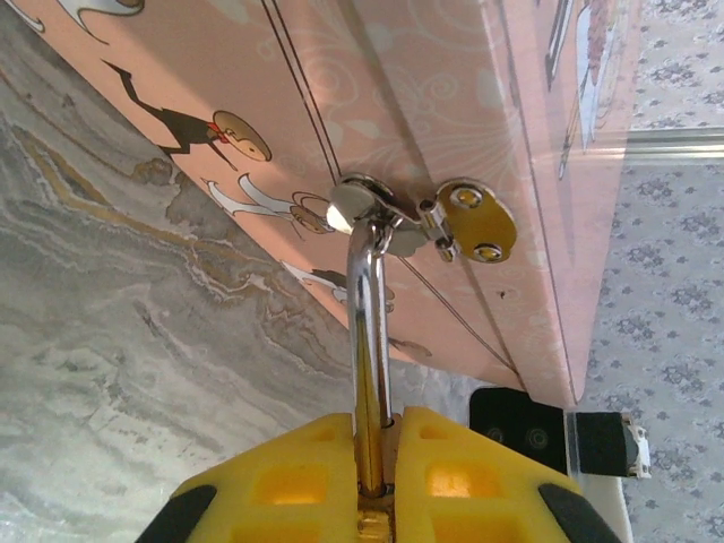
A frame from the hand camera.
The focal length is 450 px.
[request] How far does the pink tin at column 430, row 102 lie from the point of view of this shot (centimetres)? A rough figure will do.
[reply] Close to 6 centimetres.
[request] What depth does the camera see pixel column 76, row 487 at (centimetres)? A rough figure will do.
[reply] 10 centimetres, roughly.
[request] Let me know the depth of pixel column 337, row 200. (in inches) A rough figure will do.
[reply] About 3 inches from the camera.
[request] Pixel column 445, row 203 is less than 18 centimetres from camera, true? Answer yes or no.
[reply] Yes
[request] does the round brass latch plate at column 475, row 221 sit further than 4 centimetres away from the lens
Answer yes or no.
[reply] Yes
